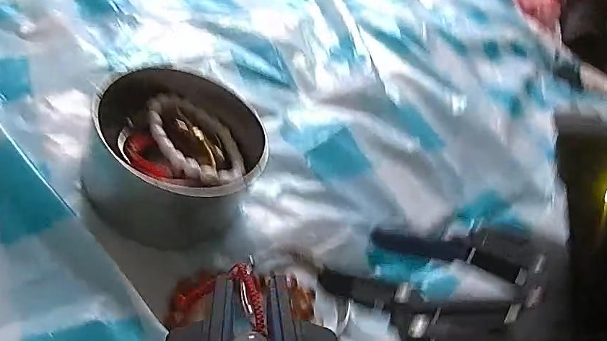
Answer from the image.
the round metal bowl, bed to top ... 0.035m.
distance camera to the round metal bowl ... 0.218m.
